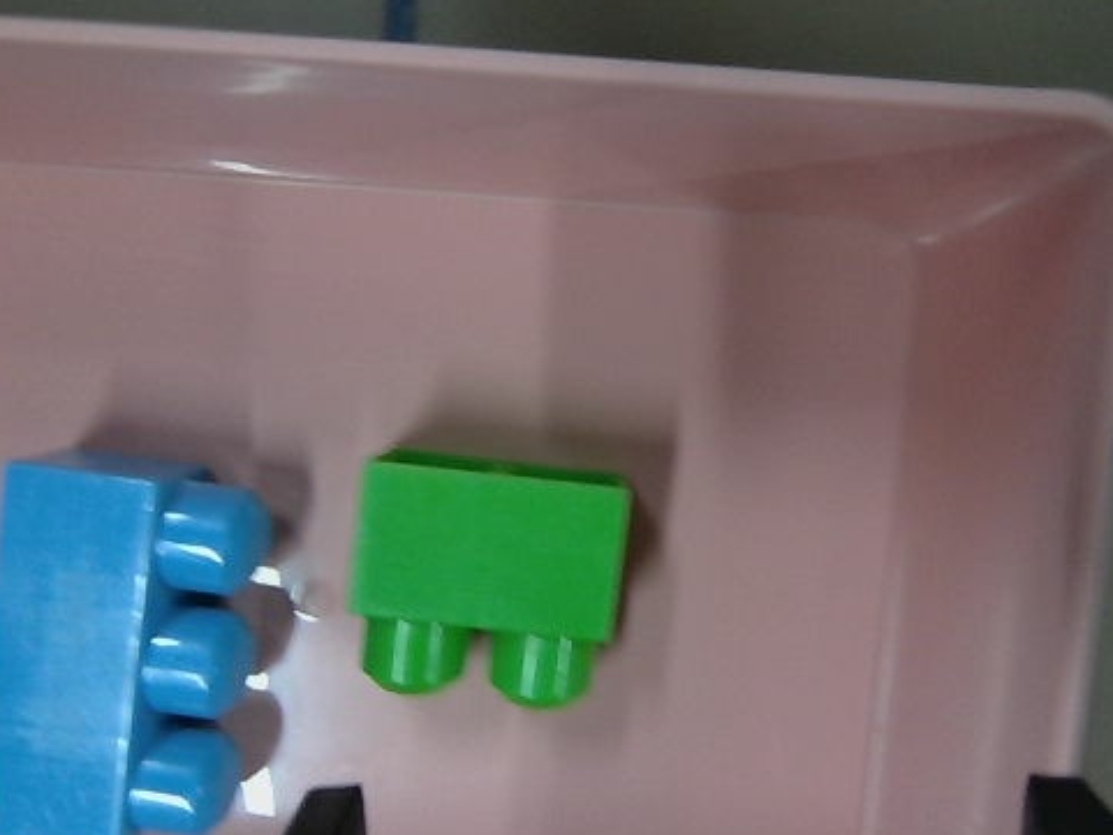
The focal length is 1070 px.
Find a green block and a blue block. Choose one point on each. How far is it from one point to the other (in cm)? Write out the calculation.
Green block: pixel (498, 547), depth ≈ 25.4 cm
Blue block: pixel (119, 662), depth ≈ 25.5 cm
Offset in the image plane ≈ 9.5 cm
Depth offset = 25.5 - 25.4 = 0.1 cm
Straight-line distance = √(offset in the image plane² + depth offset²) = √(9.5² + 0.1²) = 9.5 cm
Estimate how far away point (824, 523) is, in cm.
28.7
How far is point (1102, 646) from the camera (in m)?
0.29
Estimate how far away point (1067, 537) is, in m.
0.20
